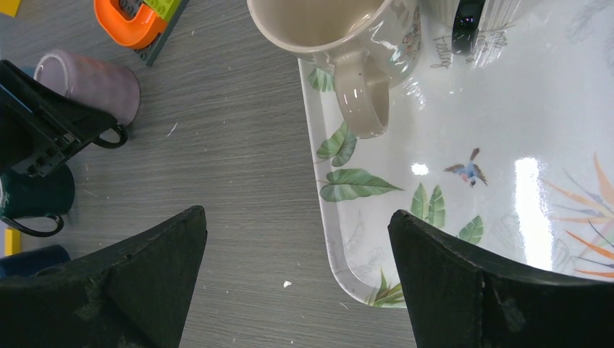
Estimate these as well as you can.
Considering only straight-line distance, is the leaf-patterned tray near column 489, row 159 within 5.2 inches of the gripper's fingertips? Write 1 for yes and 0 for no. 0
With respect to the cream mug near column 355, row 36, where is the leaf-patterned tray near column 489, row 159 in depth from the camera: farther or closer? farther
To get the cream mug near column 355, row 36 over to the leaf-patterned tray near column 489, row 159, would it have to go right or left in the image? right
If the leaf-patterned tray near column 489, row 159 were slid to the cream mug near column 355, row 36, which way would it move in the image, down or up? up
